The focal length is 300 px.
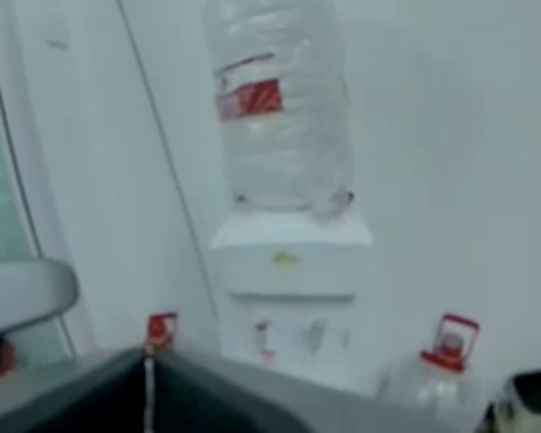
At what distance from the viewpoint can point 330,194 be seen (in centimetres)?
56.9

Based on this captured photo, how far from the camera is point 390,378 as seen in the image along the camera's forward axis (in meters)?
0.88

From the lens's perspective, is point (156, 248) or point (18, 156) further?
point (156, 248)

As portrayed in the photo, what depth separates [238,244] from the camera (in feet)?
1.83

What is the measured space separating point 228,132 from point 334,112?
7.73 inches

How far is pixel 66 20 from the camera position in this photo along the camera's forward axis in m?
0.68

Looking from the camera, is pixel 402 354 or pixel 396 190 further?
pixel 402 354

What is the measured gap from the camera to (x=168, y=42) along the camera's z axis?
697mm

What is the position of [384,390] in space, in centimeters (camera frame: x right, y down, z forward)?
(36.8, 50.4, 88.6)

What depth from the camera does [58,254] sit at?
65.6 cm

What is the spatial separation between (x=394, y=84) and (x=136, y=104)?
0.66 metres

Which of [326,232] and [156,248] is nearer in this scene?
[326,232]

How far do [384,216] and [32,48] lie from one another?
101.9 centimetres

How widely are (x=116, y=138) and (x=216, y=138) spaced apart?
30.8 cm

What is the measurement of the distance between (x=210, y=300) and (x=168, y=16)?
0.83m

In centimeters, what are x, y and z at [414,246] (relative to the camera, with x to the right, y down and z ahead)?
(36.8, 7.5, 80.4)

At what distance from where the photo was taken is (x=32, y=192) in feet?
1.90

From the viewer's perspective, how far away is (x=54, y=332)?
0.69m

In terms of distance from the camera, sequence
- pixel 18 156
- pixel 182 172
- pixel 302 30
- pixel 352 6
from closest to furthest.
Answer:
1. pixel 302 30
2. pixel 18 156
3. pixel 352 6
4. pixel 182 172

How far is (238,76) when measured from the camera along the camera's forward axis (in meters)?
0.51

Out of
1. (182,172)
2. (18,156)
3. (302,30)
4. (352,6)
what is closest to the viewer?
(302,30)

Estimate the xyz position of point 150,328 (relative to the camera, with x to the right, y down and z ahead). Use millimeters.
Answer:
(-352, 359, 860)

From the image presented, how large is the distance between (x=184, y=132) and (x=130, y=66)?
250 millimetres
